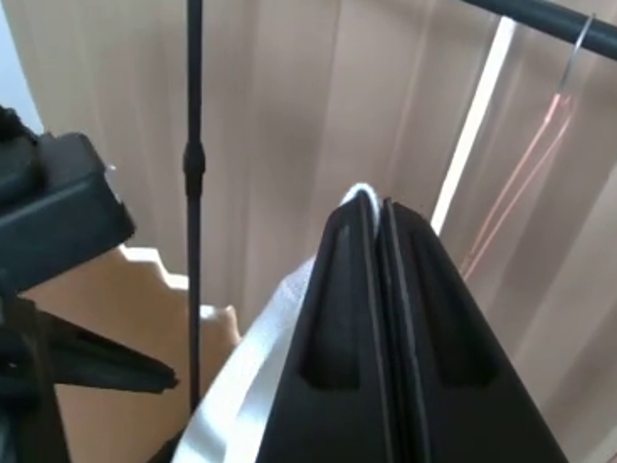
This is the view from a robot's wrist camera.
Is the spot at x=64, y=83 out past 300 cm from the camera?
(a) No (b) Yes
(a) No
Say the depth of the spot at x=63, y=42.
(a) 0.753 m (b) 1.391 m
(b) 1.391 m
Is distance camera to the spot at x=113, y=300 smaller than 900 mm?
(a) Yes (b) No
(b) No
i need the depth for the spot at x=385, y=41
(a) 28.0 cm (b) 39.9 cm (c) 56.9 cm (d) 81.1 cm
(d) 81.1 cm
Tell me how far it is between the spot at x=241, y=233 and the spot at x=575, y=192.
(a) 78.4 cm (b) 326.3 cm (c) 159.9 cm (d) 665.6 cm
(a) 78.4 cm
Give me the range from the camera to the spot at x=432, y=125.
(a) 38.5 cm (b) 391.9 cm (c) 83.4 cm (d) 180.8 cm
(c) 83.4 cm
